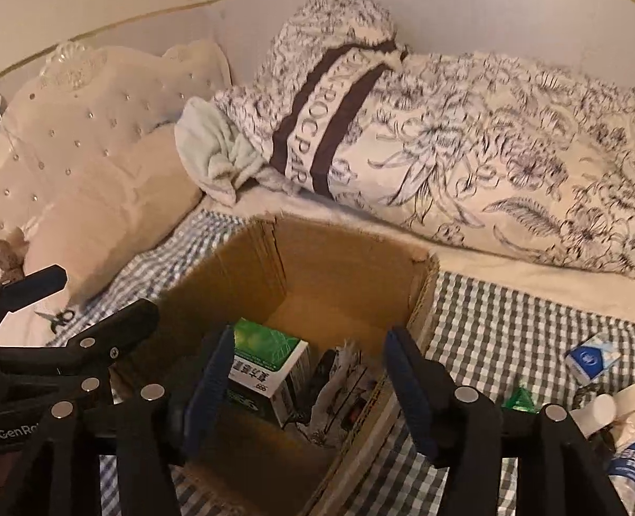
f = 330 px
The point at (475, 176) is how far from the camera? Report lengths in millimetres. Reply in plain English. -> From the lens, the point at (475, 176) is about 450 mm away.
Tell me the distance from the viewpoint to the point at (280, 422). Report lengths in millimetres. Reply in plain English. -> The range from the camera to the point at (280, 422) is 309 mm.
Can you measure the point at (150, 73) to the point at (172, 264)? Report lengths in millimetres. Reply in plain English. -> Going straight from the point at (150, 73) to the point at (172, 264) covers 1103 mm.
